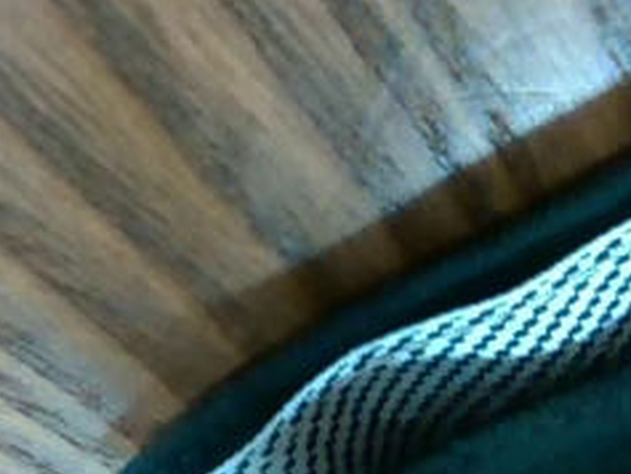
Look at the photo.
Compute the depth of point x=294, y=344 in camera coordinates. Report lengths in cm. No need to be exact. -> Approx. 7 centimetres.
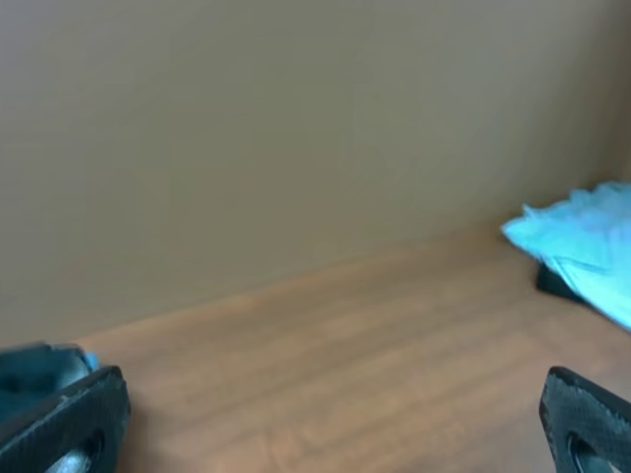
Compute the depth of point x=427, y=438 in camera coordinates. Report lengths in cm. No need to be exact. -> Approx. 43 centimetres.
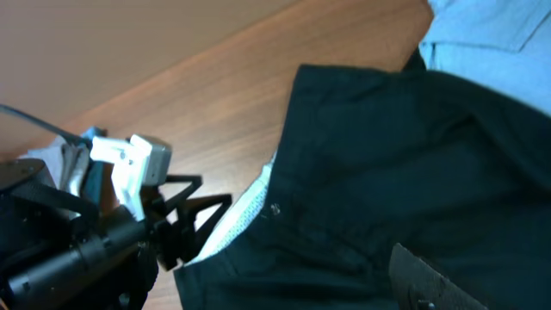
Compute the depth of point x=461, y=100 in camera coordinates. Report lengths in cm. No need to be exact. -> Approx. 35 centimetres.
